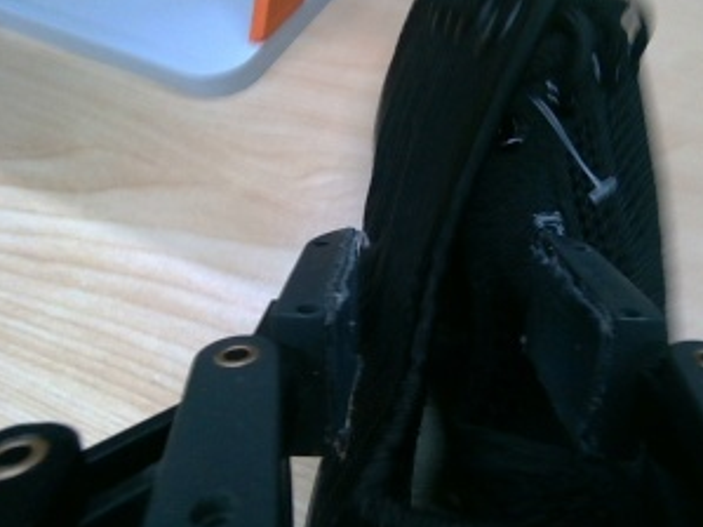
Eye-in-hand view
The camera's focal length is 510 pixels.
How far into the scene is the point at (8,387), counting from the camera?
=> Estimated at 17.4 centimeters.
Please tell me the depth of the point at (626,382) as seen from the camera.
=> Roughly 7.0 centimeters.
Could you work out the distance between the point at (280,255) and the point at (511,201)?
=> Around 9.2 centimeters.
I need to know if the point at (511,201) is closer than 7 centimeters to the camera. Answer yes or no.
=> No
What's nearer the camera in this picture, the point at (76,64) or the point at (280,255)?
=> The point at (280,255), it seems.
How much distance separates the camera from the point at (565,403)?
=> Approximately 8.2 centimeters.
